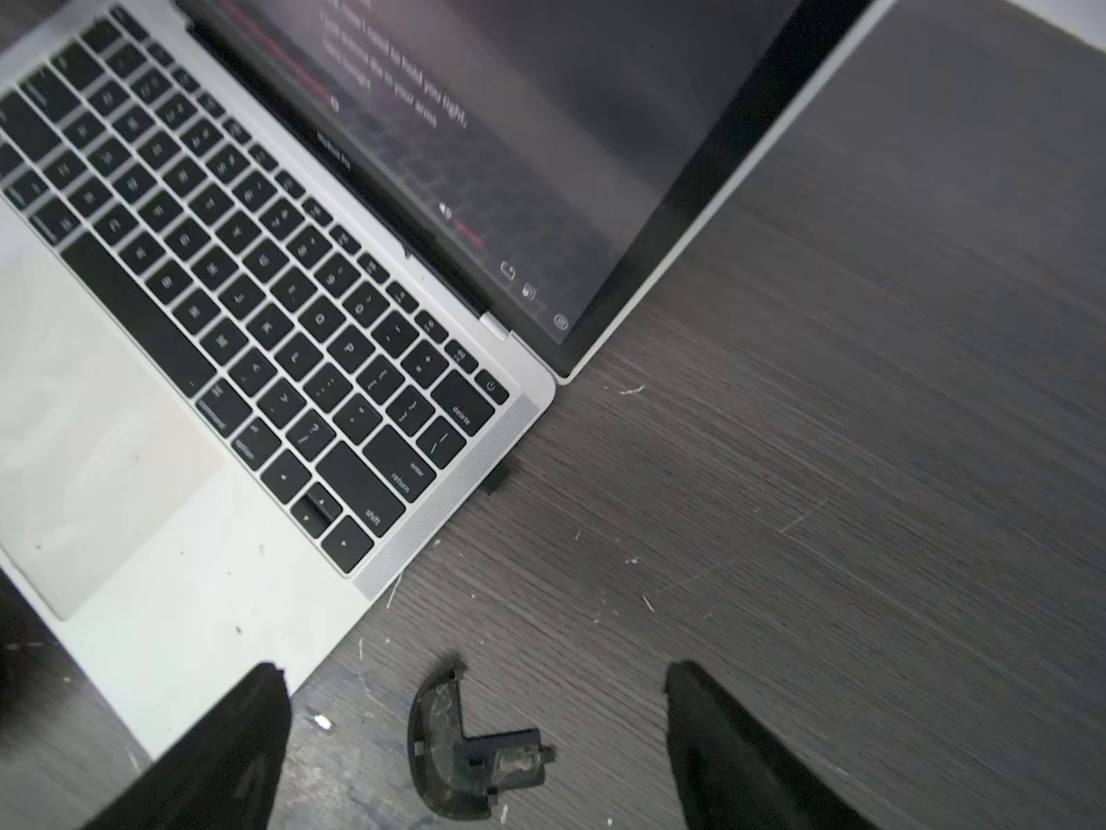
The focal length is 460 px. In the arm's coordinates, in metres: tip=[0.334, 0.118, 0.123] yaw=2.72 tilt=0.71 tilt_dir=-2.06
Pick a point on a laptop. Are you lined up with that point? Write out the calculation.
Laptop: at (248, 254)
Going straight down, the gripper lands at: (472, 610)
Error right in the image ≈ -0.107 m
Error up in the image ≈ 0.146 m
Image right, in the arm's axes = (cos(yaw), sin(yaw)) = (cos(2.72), sin(2.72)) = (-0.912, 0.409)
Image up, in the arm's axes = (-sin(yaw), cos(yaw)) = (-0.409, -0.912)
Move = error right × image right + error up × image up = -0.107 × (-0.912, 0.409) + 0.146 × (-0.409, -0.912) = (0.038, -0.177) m
New position = tip + move = (0.334, 0.118) + (0.038, -0.177) = (0.372, -0.059) m
Distance to move = √(0.038² + (-0.177)²) = 0.181 m
Lined up (within 0.02 m)? 0.181 ≥ 0.02, so no
